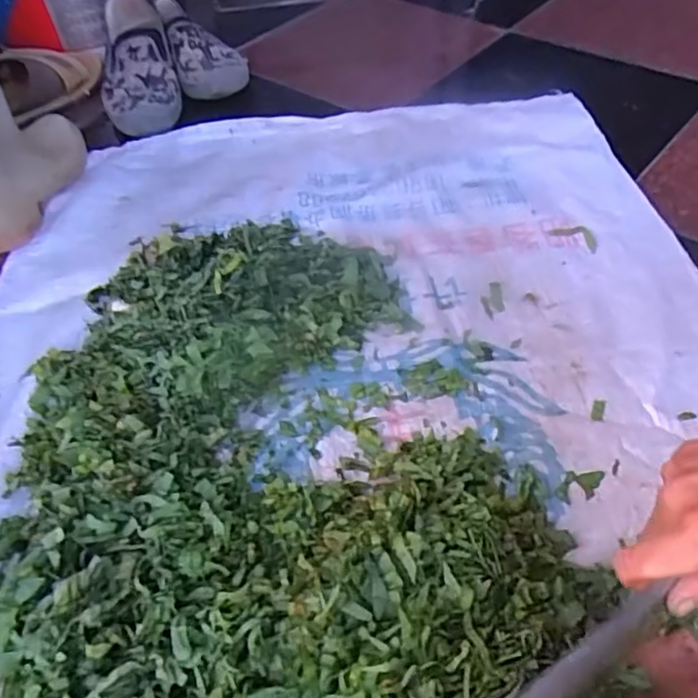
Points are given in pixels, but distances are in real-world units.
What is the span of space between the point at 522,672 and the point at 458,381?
0.230 m

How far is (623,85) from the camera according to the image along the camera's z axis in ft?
2.646

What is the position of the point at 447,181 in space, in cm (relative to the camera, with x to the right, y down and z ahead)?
(10.9, -18.5, 68.9)

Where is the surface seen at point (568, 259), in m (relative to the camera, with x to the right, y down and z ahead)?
(0.212, -0.086, 0.601)

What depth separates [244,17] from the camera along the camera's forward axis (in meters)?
1.061

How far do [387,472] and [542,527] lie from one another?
0.368ft

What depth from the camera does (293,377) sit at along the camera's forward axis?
0.526 m

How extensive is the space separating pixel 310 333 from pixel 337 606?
23.3cm

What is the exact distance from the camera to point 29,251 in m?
0.652

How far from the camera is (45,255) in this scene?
64.7 centimetres

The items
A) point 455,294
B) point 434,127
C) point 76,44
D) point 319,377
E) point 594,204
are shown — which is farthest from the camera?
point 76,44

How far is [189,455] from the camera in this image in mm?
458

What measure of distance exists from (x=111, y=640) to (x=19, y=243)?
0.464 meters

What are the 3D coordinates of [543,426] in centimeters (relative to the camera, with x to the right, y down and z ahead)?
(14.9, 6.0, 47.9)

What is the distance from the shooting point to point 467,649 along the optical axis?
334 millimetres

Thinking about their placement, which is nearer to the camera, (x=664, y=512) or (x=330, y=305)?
(x=664, y=512)

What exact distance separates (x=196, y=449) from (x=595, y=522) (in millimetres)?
288

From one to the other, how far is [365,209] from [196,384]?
0.292m

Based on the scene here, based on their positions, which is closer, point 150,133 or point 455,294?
point 455,294

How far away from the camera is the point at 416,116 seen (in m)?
0.776

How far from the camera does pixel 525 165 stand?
2.326ft

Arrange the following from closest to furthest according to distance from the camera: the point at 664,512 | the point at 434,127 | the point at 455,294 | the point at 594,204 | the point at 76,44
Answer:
the point at 664,512 → the point at 455,294 → the point at 594,204 → the point at 434,127 → the point at 76,44

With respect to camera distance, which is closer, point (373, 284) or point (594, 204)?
point (373, 284)
